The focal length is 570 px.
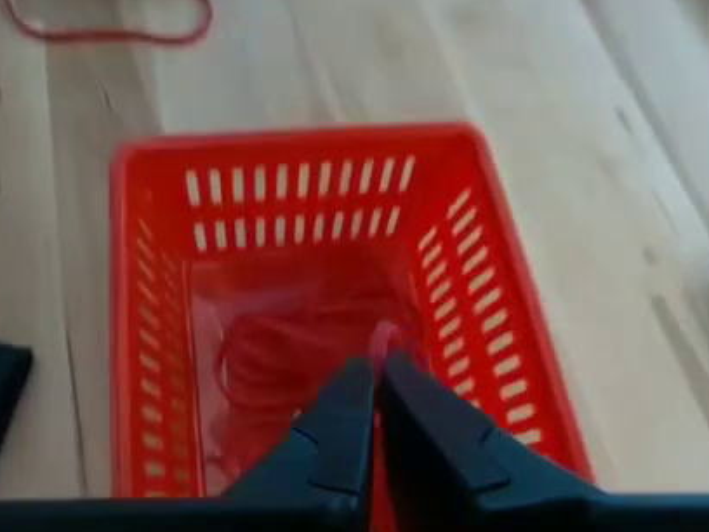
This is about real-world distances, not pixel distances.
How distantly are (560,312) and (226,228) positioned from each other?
13.3cm

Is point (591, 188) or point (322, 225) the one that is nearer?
point (322, 225)

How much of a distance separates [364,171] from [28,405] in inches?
5.27

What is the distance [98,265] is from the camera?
0.202 metres

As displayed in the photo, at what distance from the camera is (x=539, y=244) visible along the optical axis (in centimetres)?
23.8

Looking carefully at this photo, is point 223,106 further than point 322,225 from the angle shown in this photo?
Yes

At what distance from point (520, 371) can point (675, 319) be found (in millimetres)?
109

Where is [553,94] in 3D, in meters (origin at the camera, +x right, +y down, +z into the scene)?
(0.094, -0.081, 0.275)

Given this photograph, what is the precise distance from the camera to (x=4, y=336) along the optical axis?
0.609ft

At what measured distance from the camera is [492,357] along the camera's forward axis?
0.173m

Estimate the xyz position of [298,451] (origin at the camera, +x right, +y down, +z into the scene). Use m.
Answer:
(-0.007, 0.022, 0.066)

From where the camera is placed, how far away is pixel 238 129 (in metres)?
0.237

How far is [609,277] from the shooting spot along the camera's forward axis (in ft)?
0.774

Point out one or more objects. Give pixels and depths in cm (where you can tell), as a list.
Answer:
- red basket [336, 160]: 18.0 cm
- limp red band [383, 341]

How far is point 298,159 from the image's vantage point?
176 mm

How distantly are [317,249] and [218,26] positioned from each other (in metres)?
0.124

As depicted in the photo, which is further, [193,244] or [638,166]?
[638,166]

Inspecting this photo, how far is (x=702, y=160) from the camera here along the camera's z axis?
27.2cm
